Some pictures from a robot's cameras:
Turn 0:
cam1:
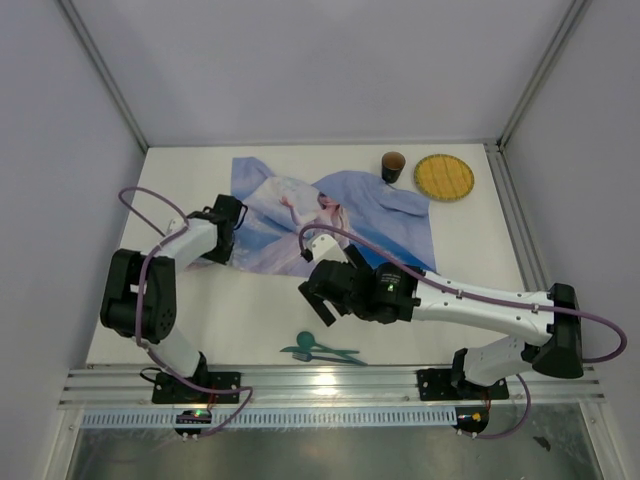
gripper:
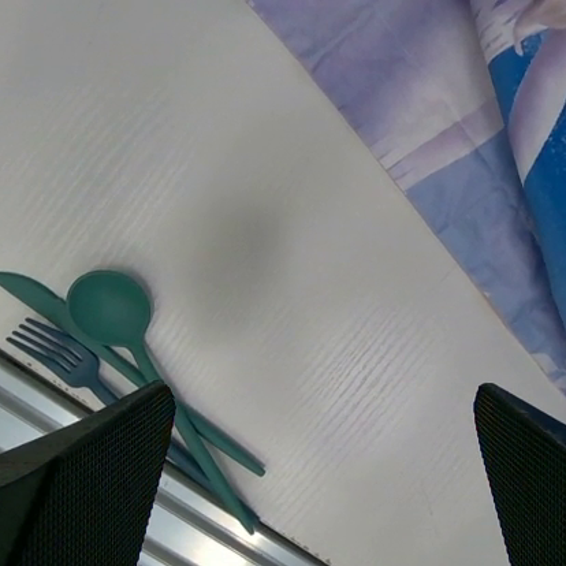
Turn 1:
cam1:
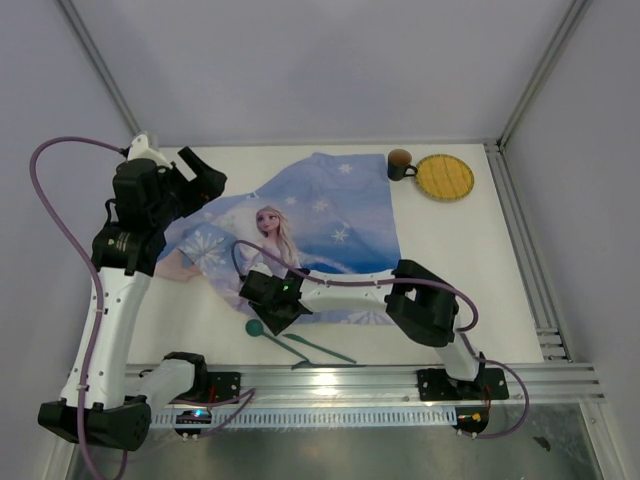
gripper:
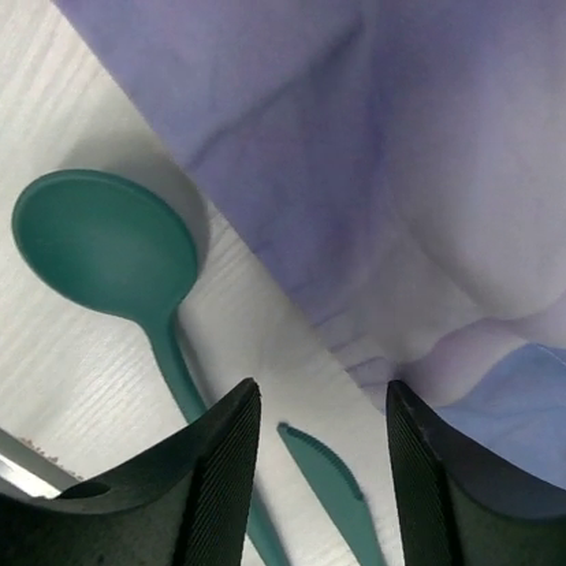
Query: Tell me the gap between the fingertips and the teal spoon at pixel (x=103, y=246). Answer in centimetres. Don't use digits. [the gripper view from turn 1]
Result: seven centimetres
